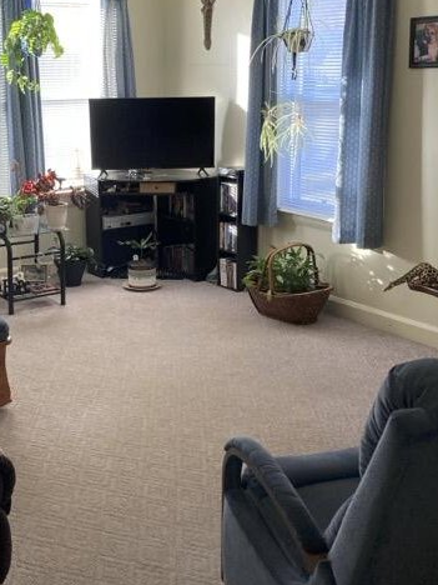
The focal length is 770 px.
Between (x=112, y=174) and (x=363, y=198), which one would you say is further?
(x=112, y=174)

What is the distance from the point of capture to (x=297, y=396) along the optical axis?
12.7 feet

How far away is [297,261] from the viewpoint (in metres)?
5.01

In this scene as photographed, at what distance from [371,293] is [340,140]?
3.18 feet

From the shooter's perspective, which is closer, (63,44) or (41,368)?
(41,368)

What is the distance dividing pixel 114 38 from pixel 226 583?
15.1 ft

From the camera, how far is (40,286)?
5352mm

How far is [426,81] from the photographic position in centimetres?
431

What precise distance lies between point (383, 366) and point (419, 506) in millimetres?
2775

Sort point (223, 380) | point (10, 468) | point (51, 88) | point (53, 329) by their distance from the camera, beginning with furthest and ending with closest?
point (51, 88) → point (53, 329) → point (223, 380) → point (10, 468)

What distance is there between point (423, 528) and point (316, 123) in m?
3.84

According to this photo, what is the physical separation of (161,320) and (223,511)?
2.80m

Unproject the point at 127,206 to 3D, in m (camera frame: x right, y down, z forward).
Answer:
(-0.71, -0.67, 5.97)

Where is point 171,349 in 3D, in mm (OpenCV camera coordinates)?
(-275, 324, 4472)

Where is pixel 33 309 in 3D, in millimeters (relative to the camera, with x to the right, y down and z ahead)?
(-1253, 114, 5153)

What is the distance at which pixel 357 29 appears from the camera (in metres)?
4.49

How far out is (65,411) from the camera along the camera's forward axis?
3.62m

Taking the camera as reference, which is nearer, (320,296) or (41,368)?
(41,368)

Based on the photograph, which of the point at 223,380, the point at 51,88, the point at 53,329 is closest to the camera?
the point at 223,380

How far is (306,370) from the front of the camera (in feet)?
13.8

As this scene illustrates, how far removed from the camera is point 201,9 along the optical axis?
584 cm

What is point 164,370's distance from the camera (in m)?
4.15

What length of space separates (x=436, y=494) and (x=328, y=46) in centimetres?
386
